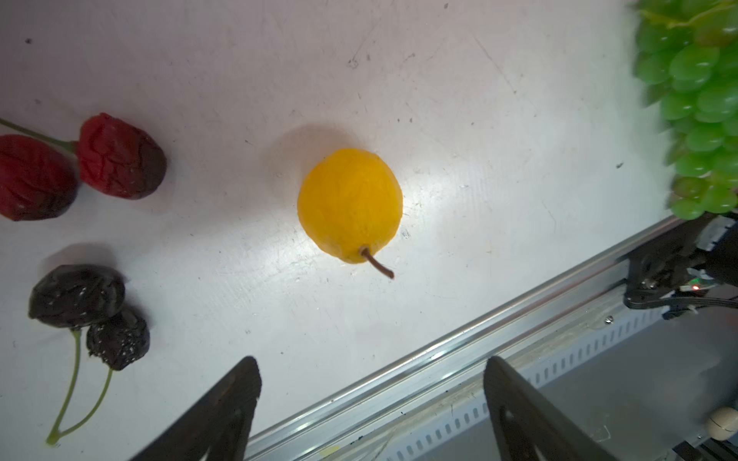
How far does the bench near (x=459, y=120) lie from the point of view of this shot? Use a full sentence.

The scene depth at the bench near (x=459, y=120) is 16.1 centimetres.

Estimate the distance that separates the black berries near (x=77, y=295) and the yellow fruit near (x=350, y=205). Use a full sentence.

The 3D distance between the black berries near (x=77, y=295) and the yellow fruit near (x=350, y=205) comes to 13.3 centimetres.

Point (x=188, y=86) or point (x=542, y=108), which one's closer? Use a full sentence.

Weighing point (x=542, y=108) against point (x=188, y=86) for camera distance, the nearer is point (x=188, y=86).

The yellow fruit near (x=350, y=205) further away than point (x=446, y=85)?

nope

